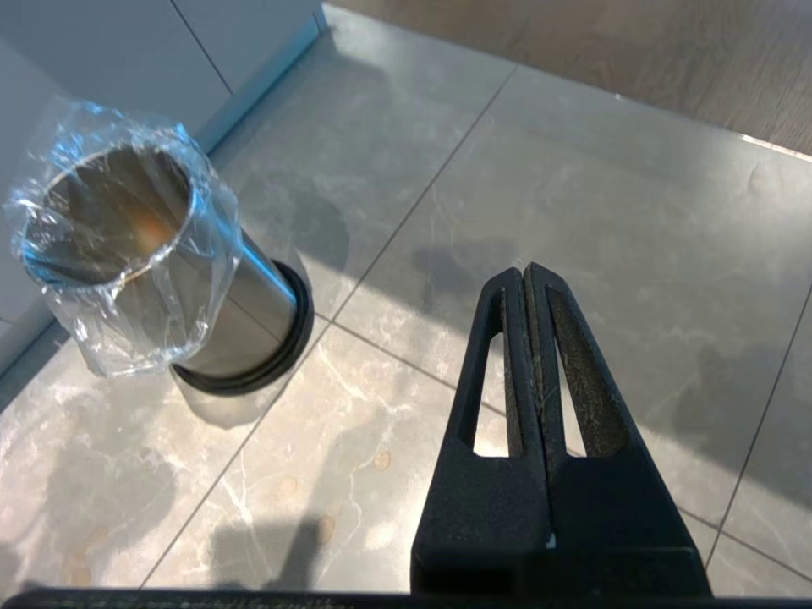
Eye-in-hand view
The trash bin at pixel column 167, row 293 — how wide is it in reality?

Approximately 8.2 in.

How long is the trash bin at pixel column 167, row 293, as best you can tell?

Approximately 14.7 in.

